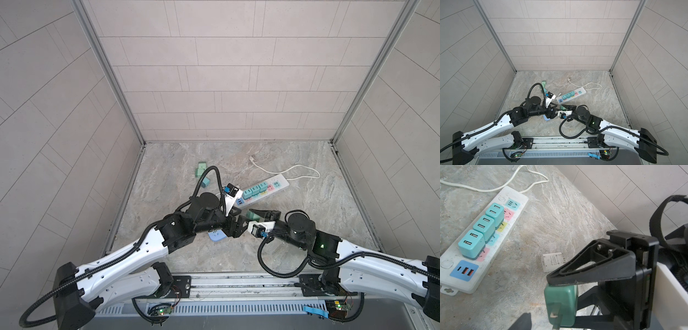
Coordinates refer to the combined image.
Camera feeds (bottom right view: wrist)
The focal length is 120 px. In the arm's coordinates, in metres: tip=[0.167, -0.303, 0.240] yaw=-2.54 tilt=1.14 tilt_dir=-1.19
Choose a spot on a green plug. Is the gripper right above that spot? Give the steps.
Green plug: at (561, 302)
Where the gripper would land: (557, 321)
Error right in the picture: about 0.002 m
Error up in the picture: about 0.015 m
Picture right, in the arm's axes = (cos(yaw), sin(yaw)) = (cos(-2.54), sin(-2.54)) = (-0.824, -0.566)
Picture up, in the arm's axes = (-sin(yaw), cos(yaw)) = (0.566, -0.824)
Move = error right * picture right + error up * picture up = 0.002 * (-0.824, -0.566) + 0.015 * (0.566, -0.824) = (0.007, -0.013) m
Target = tip + move = (0.167, -0.303) + (0.007, -0.013) = (0.174, -0.316) m
Length of the move = sqrt(0.007^2 + (-0.013)^2) = 0.015 m
Lined up (within 0.02 m)? 0.015 < 0.02, so yes
